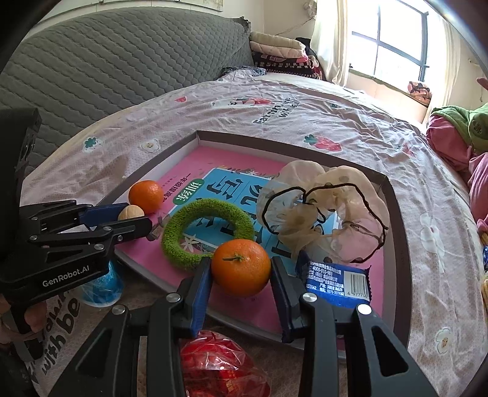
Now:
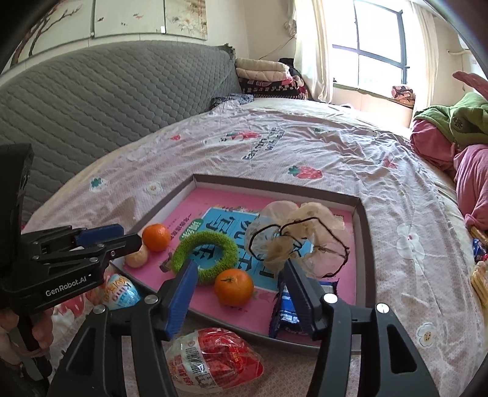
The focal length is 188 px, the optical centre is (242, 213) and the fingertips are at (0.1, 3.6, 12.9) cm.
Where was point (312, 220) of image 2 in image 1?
[344, 188]
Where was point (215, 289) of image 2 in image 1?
[213, 272]
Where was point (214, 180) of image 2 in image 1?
[221, 139]
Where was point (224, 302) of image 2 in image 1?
[227, 291]
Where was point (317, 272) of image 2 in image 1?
[343, 255]
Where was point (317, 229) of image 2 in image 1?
[350, 200]
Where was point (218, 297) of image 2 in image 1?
[218, 284]
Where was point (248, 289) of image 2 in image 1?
[266, 272]
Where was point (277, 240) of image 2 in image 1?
[298, 209]
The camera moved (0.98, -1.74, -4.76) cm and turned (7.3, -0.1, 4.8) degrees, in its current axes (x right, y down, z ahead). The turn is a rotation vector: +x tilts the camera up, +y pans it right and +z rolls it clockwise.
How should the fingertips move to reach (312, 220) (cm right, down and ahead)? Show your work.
Same point in image 1: (344, 188)
Lens distortion: too large to triangulate
Depth: about 18.0 cm
Right of the camera: about 7.0 cm
Down from the camera: about 0.7 cm
Offset = (right, down, depth) - fingertips = (7.0, 0.7, 18.0) - (0.1, 3.6, 12.9) = (6.9, -2.9, 5.1) cm
Is that point where the fingertips would close? no
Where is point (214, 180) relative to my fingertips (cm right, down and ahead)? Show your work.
Same point in image 1: (221, 139)
Lens distortion: too large to triangulate
Depth: about 34.0 cm
Right of the camera = (x - centre x) * depth / focal length = (214 - 242) * 34.0 / 188 = -5.1 cm
Down from the camera = (y - centre y) * depth / focal length = (180 - 213) * 34.0 / 188 = -6.0 cm
Offset = (right, down, depth) - fingertips = (-5.1, -6.0, 34.0) - (0.1, 3.6, 12.9) = (-5.2, -9.6, 21.1) cm
Is that point where the fingertips would close? no
